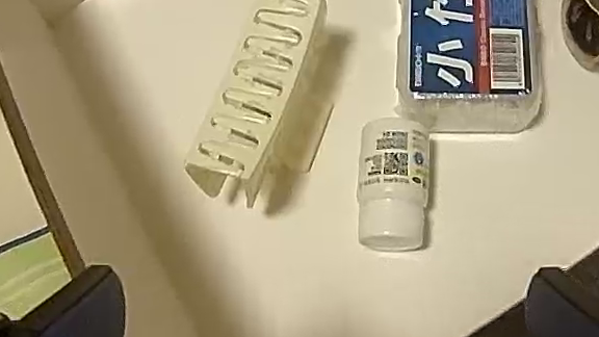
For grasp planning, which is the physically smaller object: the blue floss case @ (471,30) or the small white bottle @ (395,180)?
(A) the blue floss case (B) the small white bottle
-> (B) the small white bottle
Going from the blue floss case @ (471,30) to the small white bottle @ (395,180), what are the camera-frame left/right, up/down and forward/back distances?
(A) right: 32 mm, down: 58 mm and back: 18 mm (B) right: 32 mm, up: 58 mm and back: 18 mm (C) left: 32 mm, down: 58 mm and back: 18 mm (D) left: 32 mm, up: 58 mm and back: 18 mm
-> (C) left: 32 mm, down: 58 mm and back: 18 mm
